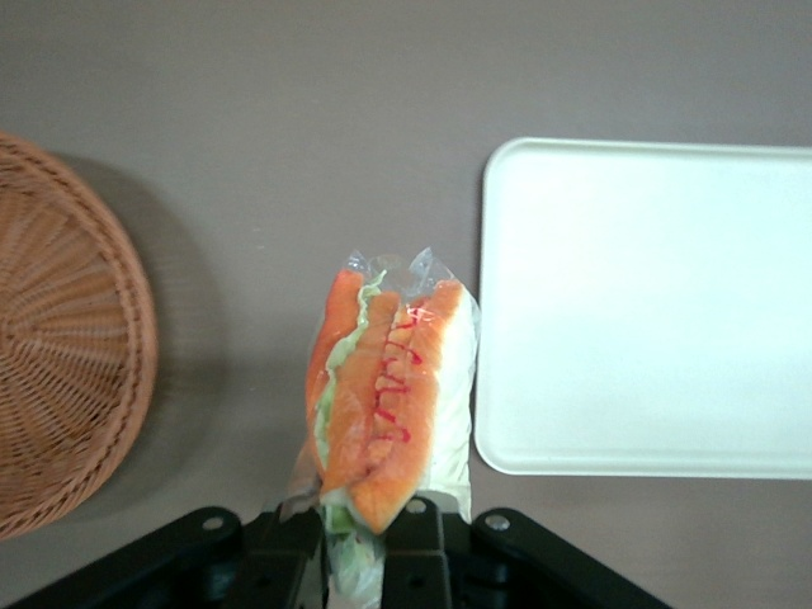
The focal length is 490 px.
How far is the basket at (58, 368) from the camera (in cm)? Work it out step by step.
Real size ≈ 22.4 cm
Edges: (79, 178), (79, 504)
Size in pixels = 504 - 178 = 326 px
Depth = focal length × real size / size in pixels = 490 × 22.4 / 326 = 33.7 cm
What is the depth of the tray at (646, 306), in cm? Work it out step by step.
Real size ≈ 27.1 cm
Edges: (642, 476), (648, 143)
Size in pixels = √((648 - 642)² + (476 - 143)²) = 333 px
Depth = focal length × real size / size in pixels = 490 × 27.1 / 333 = 39.9 cm
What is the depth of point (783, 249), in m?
0.397
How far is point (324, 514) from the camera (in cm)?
11.7
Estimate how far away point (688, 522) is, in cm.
41.4
